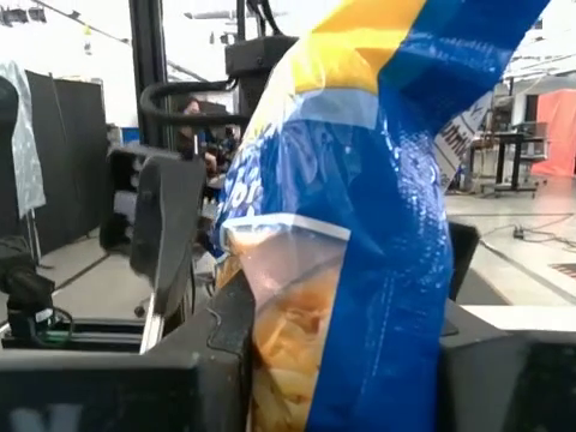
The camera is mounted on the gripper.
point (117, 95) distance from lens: 3875 millimetres
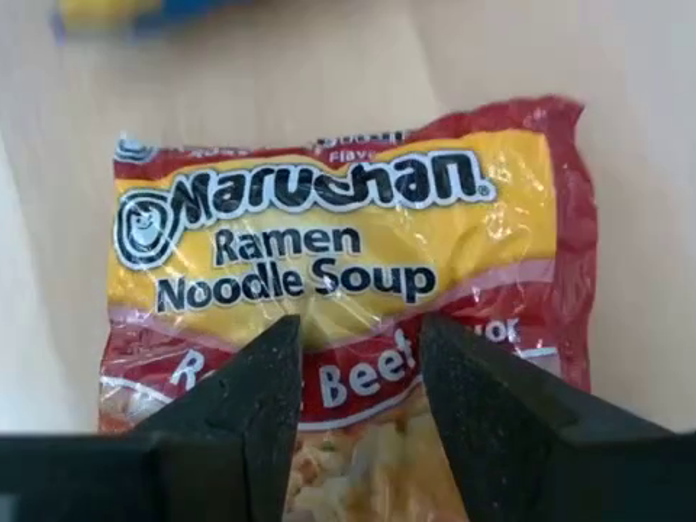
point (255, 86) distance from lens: 129 millimetres
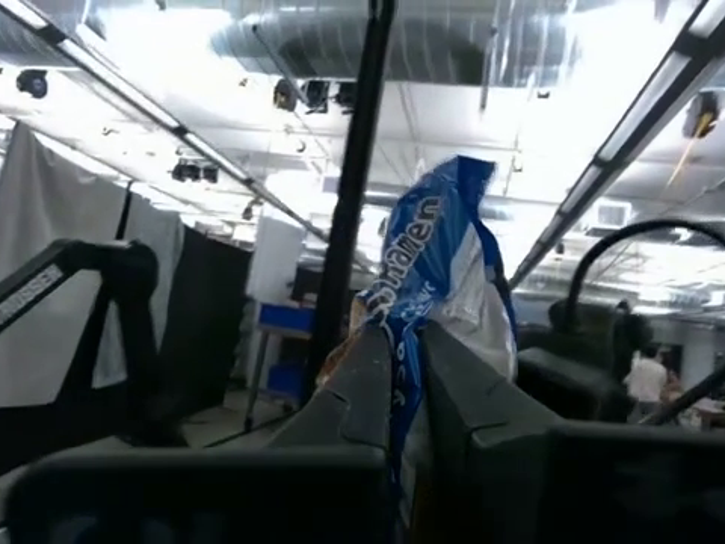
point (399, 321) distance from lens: 100 millimetres
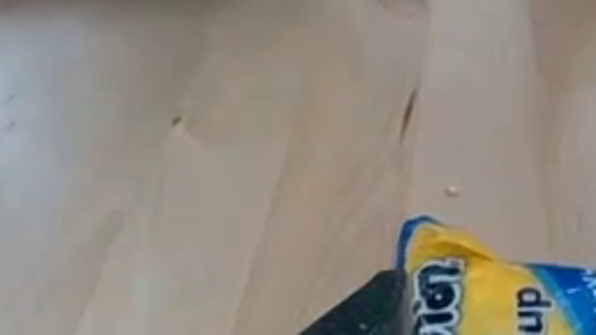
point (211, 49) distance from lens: 336 millimetres
